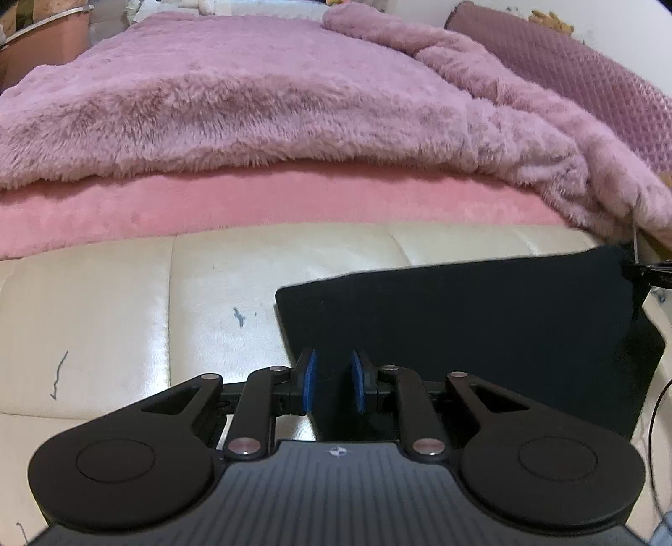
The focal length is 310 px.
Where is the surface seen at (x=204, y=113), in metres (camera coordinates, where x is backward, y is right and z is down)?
(-0.251, -0.127, -0.159)

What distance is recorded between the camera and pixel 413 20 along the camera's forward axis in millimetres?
1570

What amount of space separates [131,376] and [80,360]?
0.149ft

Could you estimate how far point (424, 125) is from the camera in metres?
0.329

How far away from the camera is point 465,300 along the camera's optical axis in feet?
0.759

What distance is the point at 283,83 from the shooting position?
10.46 inches

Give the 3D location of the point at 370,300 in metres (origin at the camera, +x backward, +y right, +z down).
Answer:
(-0.214, 0.023, 0.014)

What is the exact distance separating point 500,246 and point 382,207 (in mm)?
145

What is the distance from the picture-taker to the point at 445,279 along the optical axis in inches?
9.60

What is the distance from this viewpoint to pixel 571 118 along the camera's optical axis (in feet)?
1.331

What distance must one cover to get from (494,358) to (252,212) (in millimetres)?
236

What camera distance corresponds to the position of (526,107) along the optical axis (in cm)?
49.8

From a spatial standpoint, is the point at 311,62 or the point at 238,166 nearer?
the point at 238,166

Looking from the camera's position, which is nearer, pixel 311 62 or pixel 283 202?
pixel 283 202

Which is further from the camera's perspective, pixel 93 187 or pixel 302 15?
pixel 302 15

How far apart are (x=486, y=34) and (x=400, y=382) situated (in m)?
2.199

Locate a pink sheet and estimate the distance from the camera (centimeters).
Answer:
(273, 202), 28.6 centimeters

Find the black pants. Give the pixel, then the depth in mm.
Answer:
(483, 328), 216 mm

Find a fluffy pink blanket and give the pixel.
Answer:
[252,105]

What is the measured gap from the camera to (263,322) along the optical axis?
0.206 m
